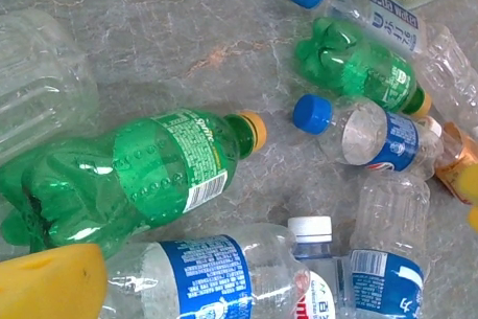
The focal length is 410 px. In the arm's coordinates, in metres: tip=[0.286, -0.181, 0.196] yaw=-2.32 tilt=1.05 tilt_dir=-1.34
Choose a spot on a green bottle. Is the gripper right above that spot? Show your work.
Green bottle: pixel (125, 178)
Going straight down, the gripper lands at: (69, 264)
Error right in the image ≈ 0.001 m
Error up in the image ≈ 0.037 m
Image right, in the arm's axes = (cos(yaw), sin(yaw)) = (cos(-2.32), sin(-2.32)) = (-0.681, -0.732)
Image up, in the arm's axes = (-sin(yaw), cos(yaw)) = (0.732, -0.681)
Move = error right × image right + error up × image up = 0.001 × (-0.681, -0.732) + 0.037 × (0.732, -0.681) = (0.026, -0.026) m
New position = tip + move = (0.286, -0.181) + (0.026, -0.026) = (0.312, -0.207) m
Length of the move = √(0.026² + (-0.026)²) = 0.037 m
Lined up (within 0.02 m)? 0.037 ≥ 0.02, so no
